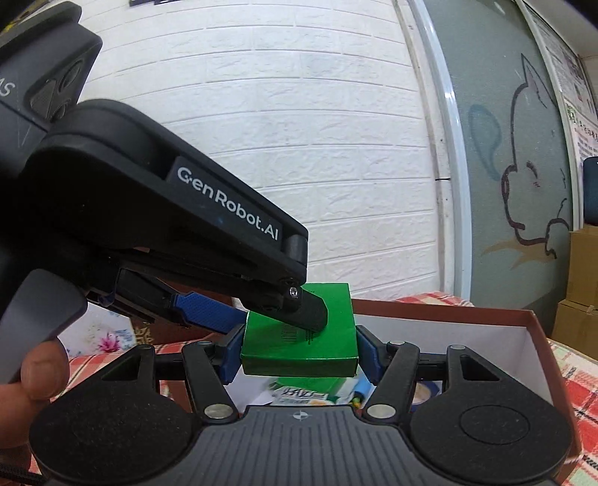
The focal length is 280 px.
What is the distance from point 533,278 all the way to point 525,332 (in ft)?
2.609

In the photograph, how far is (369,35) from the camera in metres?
0.469

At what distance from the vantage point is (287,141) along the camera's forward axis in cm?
46.6

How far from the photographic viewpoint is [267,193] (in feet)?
1.546

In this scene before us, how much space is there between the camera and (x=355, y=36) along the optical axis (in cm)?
46.2

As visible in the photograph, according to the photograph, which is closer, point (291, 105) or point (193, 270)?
point (193, 270)

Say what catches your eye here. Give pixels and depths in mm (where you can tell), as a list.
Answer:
- red-rimmed box (538, 329)
- green carton (299, 341): 116 mm

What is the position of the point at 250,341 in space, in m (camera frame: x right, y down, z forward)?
(-0.023, 0.034, 0.116)

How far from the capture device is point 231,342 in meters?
0.107

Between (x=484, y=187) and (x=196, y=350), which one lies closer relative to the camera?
(x=196, y=350)

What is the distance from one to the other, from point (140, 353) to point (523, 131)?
1.053 meters

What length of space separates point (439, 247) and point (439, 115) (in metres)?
0.313

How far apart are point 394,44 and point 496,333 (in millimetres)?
661

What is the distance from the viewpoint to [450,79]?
513mm

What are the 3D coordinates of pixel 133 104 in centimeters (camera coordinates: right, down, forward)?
(-31.3, -29.2, 37.5)

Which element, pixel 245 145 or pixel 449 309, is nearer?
pixel 449 309

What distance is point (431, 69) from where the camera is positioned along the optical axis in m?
0.495

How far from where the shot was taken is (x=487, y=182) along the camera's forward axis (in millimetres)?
583
